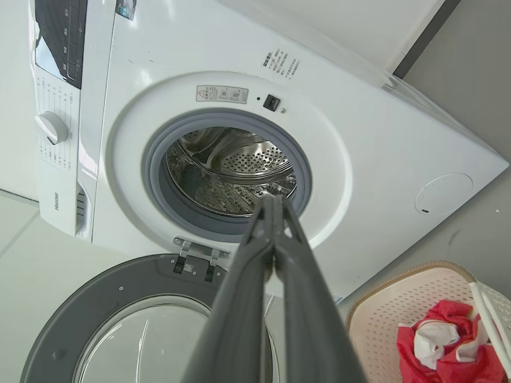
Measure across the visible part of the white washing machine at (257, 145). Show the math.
Physical size ~ 84.6 cm
Edge pixels: (37, 104), (482, 187)
Size in the image = sqrt((482 - 37)**2 + (187 - 104)**2) = 453 px
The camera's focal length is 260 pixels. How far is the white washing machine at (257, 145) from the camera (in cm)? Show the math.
Depth = focal length * physical size / size in the image = 260 * 84.6 / 453 = 48.6 cm
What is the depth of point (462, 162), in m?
0.476
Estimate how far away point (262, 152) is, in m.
0.914
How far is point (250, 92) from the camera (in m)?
0.417
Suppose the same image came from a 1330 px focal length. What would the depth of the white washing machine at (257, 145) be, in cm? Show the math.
Depth = focal length * physical size / size in the image = 1330 * 84.6 / 453 = 248.4 cm
